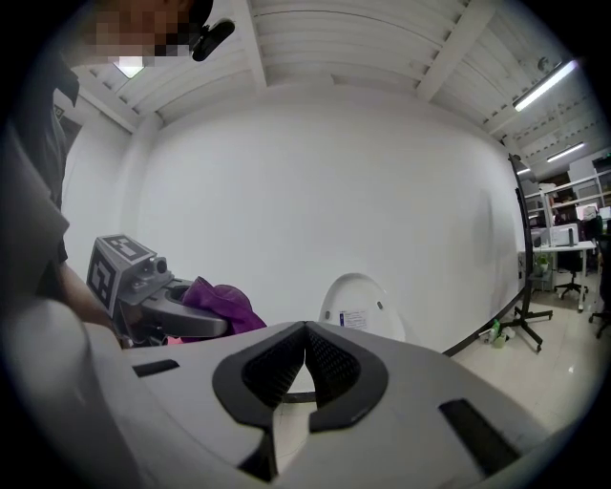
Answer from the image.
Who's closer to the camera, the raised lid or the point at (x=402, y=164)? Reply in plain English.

Closer: the raised lid

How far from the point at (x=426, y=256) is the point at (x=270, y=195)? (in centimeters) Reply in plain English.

Approximately 105.9 centimetres.

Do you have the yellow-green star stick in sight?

No

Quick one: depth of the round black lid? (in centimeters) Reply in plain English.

This image doesn't seem to have a round black lid in it.

